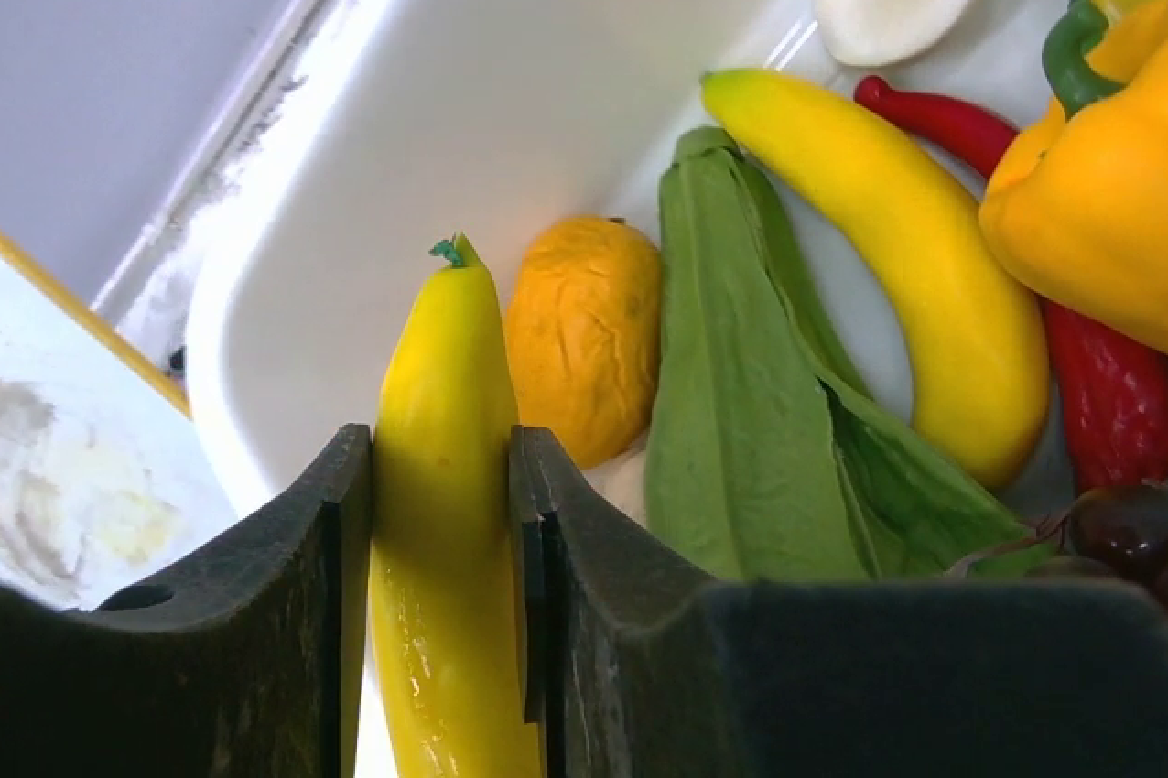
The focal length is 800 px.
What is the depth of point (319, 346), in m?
0.25
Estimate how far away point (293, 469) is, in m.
0.22
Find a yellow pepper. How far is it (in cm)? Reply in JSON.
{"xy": [1115, 215], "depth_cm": 14.7}
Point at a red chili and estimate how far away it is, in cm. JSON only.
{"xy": [1121, 392], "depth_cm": 19.6}
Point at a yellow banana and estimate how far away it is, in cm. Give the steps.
Position in the image: (846, 160)
Opposite edges: (789, 75), (1032, 449)
Span in pixels = sqrt((1032 - 789)^2 + (449 - 75)^2) = 446 px
Actual span ≈ 12.9 cm
Depth = focal length * actual span / span in pixels = 800 * 12.9 / 446 = 23.1 cm
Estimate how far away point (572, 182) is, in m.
0.28
